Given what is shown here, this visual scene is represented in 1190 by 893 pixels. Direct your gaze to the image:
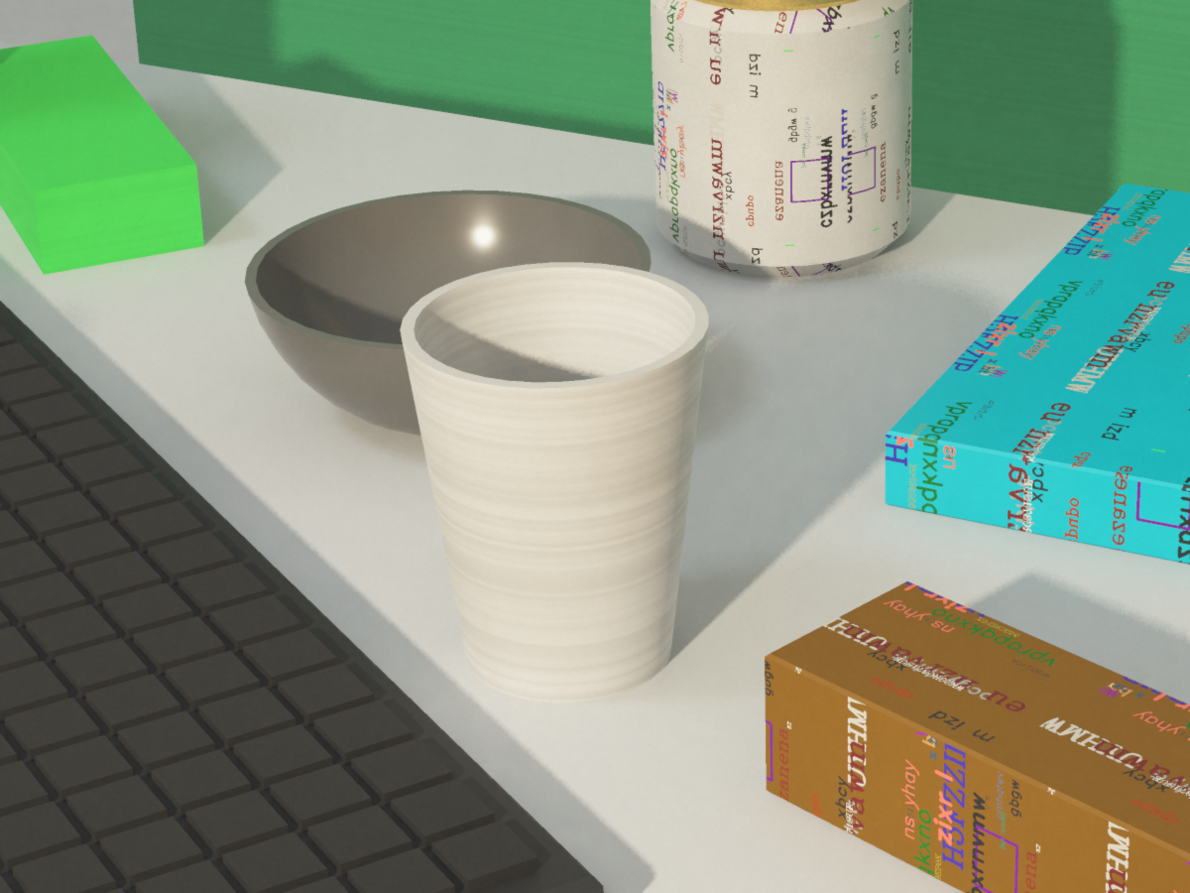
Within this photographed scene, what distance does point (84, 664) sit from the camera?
715 mm

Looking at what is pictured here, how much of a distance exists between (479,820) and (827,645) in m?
0.084

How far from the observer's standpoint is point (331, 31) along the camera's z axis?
1320 millimetres

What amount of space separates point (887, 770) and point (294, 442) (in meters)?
0.252

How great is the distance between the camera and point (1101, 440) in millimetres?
790

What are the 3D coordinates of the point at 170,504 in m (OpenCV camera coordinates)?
(-0.105, 0.014, 0.784)

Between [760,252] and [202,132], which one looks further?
[202,132]

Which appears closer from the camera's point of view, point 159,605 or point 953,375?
point 159,605

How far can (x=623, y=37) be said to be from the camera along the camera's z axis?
4.109ft

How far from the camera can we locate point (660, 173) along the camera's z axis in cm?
95.0

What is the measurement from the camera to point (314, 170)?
1034 mm

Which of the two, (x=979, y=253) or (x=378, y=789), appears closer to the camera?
(x=378, y=789)

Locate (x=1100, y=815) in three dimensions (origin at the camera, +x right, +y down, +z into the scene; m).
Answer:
(0.098, 0.071, 0.614)

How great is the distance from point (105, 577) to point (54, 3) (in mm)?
3384

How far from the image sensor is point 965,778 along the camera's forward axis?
63.9 cm

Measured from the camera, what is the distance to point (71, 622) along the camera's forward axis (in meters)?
0.732

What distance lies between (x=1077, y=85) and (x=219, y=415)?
0.427 meters

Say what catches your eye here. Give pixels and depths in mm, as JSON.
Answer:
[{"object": "block", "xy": [89, 161], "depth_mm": 972}]
